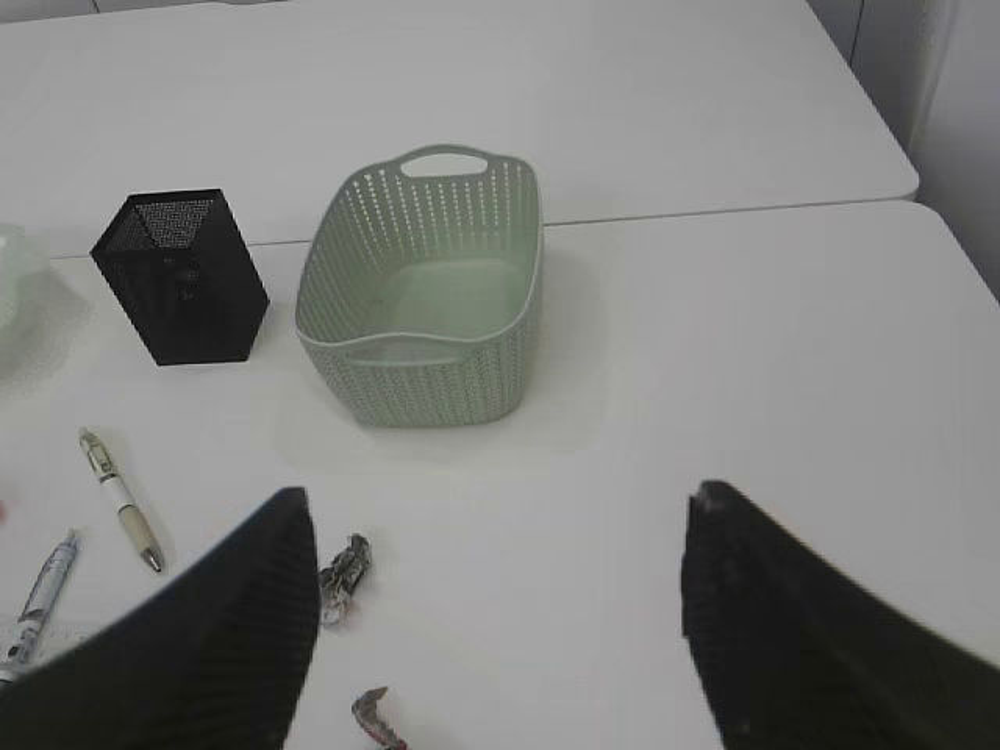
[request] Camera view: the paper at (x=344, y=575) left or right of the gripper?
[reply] left
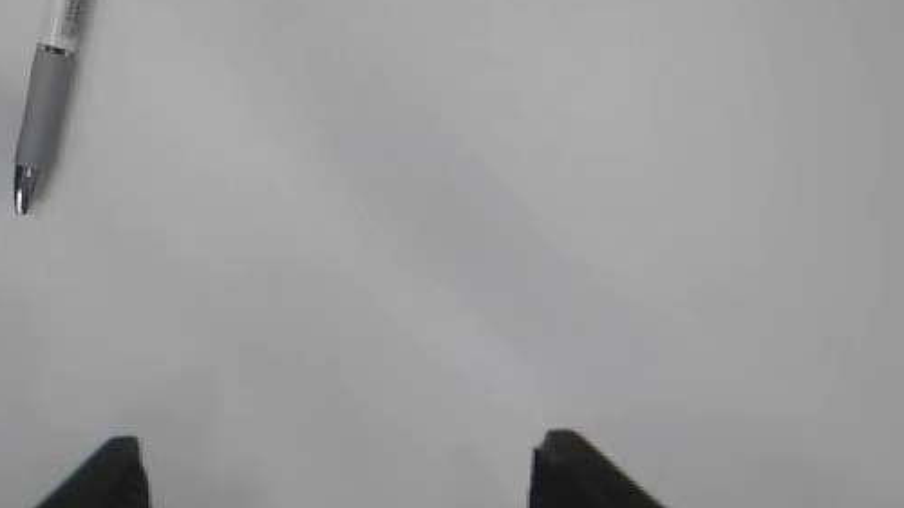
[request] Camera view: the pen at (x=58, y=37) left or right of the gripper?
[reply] left
